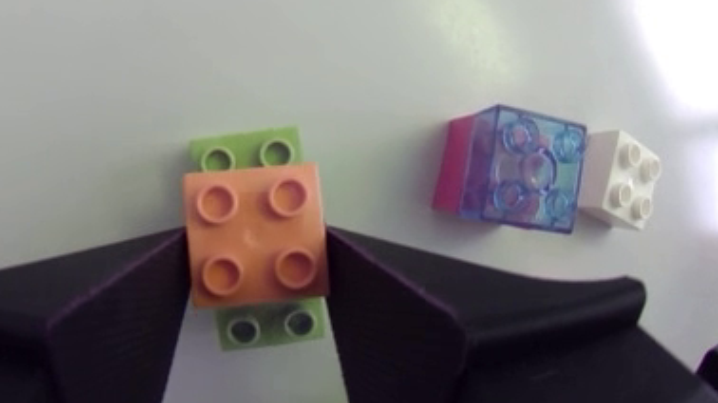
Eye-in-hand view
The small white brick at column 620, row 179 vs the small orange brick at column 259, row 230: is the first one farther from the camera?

Yes

